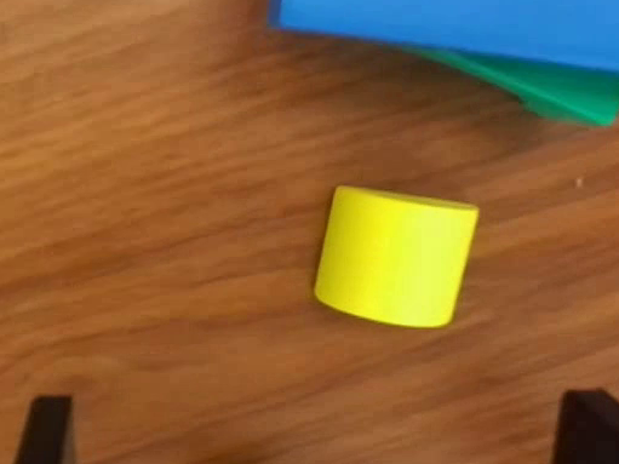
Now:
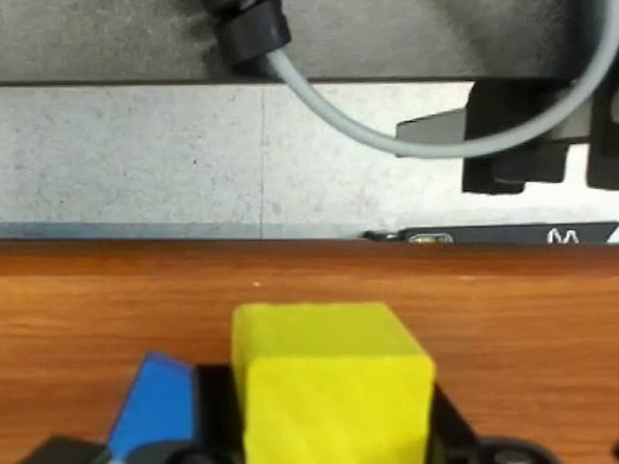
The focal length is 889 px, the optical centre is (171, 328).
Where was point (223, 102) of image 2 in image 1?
out of view
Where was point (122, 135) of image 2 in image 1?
out of view
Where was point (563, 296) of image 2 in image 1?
out of view
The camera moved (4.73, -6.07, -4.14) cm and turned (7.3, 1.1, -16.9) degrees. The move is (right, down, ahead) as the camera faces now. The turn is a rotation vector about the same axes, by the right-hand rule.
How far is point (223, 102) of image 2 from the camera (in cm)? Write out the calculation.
In image 1: out of view, so can't triangulate
Estimated depth ≈ 100.3 cm
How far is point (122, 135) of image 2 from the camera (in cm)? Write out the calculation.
In image 1: out of view, so can't triangulate
Estimated depth ≈ 102.0 cm
